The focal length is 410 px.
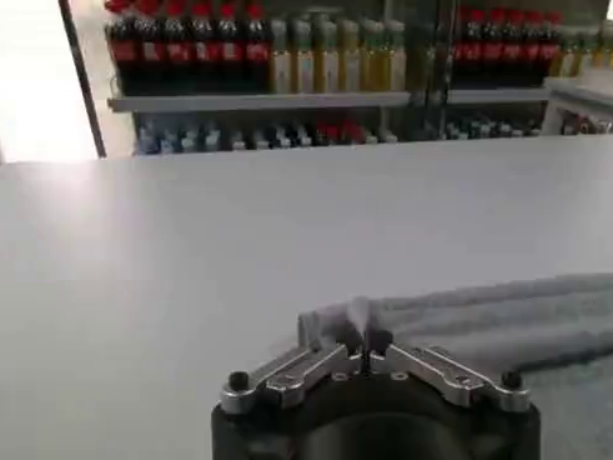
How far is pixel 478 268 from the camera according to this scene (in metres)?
0.304

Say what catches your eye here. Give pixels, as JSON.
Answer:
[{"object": "grey cloth", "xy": [361, 328]}]

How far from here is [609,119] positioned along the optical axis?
1013 millimetres

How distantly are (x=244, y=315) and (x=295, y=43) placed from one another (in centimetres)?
114.0

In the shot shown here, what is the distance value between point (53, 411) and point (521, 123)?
1.704m

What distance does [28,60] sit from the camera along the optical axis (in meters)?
1.711

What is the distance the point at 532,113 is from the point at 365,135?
2.408ft

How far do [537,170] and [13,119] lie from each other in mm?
2022

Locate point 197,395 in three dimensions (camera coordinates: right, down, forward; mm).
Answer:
(-54, 83, 209)

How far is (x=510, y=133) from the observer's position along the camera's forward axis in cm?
143.0

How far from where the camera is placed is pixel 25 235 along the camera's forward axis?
0.358 m

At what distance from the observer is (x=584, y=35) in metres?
1.332

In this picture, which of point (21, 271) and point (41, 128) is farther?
point (41, 128)

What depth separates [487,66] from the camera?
134.0cm

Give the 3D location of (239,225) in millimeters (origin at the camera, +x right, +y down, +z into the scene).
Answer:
(-59, -4, 370)

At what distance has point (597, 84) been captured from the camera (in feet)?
3.554

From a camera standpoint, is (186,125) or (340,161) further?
(186,125)

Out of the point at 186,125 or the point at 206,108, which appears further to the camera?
the point at 186,125
